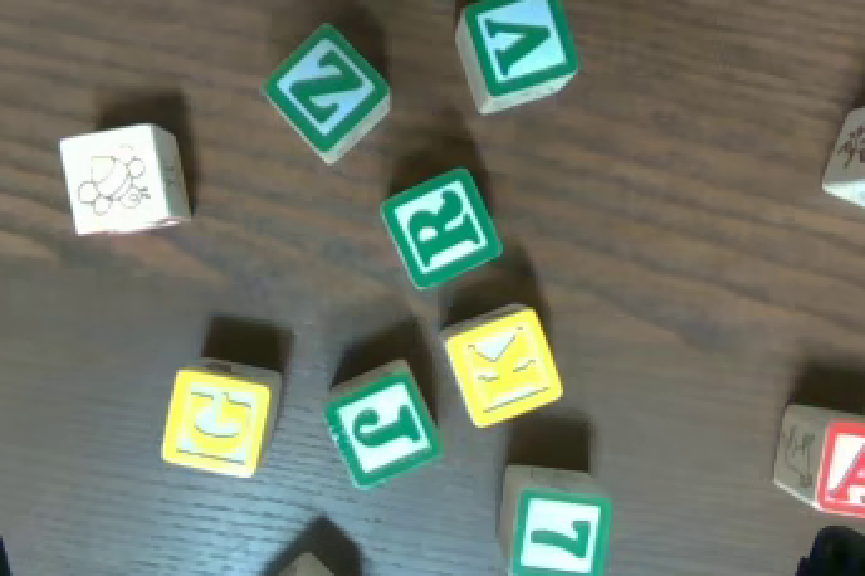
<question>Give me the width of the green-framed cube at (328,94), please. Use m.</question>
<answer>0.033 m</answer>
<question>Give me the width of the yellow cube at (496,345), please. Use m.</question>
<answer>0.030 m</answer>
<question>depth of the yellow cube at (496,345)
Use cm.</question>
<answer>25.6 cm</answer>
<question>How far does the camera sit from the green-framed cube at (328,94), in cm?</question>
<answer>25.2 cm</answer>
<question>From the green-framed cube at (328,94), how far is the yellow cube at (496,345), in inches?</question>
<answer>3.7 in</answer>
